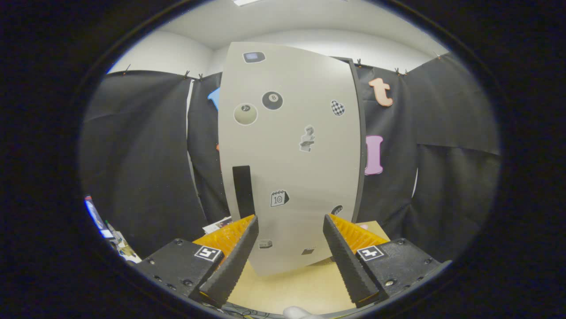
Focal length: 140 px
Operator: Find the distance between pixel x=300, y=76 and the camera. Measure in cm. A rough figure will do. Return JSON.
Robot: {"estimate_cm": 27}
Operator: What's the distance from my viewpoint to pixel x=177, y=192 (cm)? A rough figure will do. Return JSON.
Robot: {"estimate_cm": 80}
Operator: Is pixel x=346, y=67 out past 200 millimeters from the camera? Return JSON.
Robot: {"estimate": true}
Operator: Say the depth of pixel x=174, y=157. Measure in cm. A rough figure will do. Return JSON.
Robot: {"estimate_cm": 81}
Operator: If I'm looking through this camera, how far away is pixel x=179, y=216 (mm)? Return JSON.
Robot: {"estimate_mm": 767}
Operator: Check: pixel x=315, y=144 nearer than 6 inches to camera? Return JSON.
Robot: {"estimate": false}
